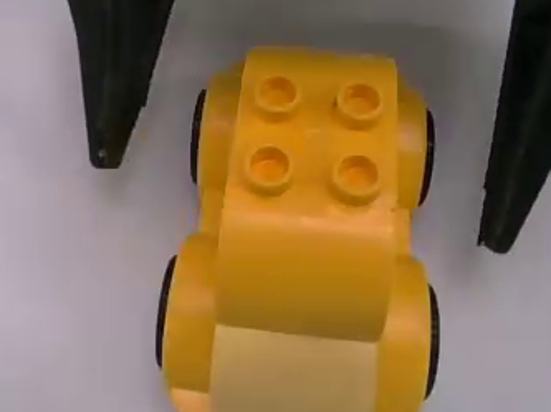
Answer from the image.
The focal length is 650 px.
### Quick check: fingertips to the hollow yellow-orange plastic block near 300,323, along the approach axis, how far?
Looks like 2.4 centimetres.

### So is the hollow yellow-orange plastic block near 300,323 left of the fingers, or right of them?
Right, no doubt.

